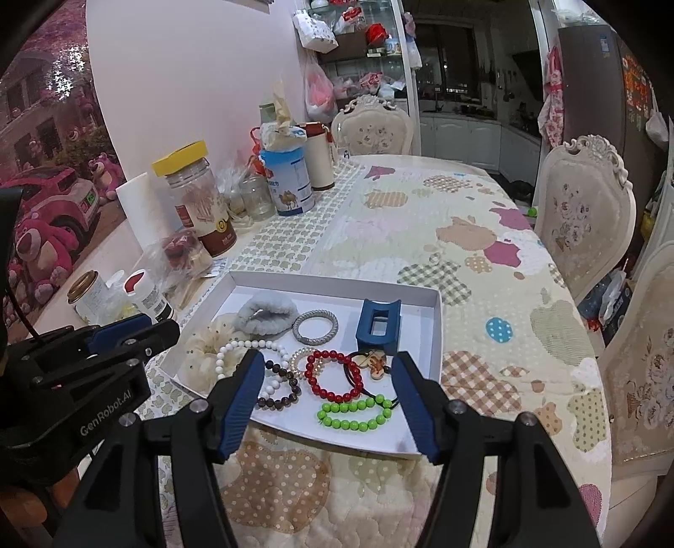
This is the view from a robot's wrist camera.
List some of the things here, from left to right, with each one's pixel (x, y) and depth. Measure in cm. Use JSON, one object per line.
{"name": "plastic jar yellow lid", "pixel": [172, 163], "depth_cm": 38.0}
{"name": "dark brown bead bracelet", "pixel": [263, 403], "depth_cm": 26.3}
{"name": "gray fluffy scrunchie", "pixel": [267, 312], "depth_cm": 34.0}
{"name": "white bead bracelet", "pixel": [284, 357], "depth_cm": 30.5}
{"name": "blue milk powder can", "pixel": [290, 190], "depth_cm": 56.8}
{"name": "green bead bracelet", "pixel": [322, 415], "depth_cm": 24.4}
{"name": "red bead bracelet", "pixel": [333, 355], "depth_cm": 29.3}
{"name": "white carved chair", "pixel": [369, 124], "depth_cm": 126.1}
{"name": "blue plastic holder", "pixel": [372, 311], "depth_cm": 31.3}
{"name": "white shallow box", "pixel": [421, 330], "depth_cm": 30.8}

